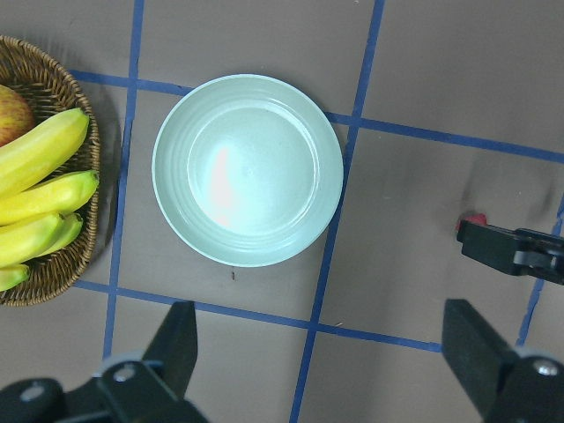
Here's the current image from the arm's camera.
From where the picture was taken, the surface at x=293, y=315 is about 48 cm away.
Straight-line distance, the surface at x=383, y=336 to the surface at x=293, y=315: 11 cm.
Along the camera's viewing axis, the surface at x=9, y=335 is 50 cm out.
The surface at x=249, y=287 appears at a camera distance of 48 cm.
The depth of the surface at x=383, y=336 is 48 cm.
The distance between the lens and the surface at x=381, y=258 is 46 cm.
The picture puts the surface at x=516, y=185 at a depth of 44 cm.
